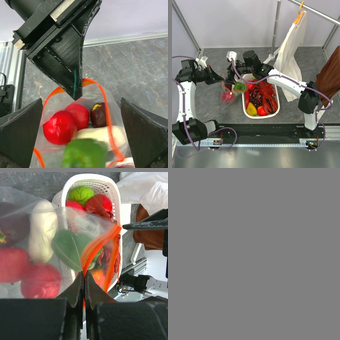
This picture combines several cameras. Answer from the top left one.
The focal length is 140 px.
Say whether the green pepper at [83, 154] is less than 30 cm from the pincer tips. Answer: Yes
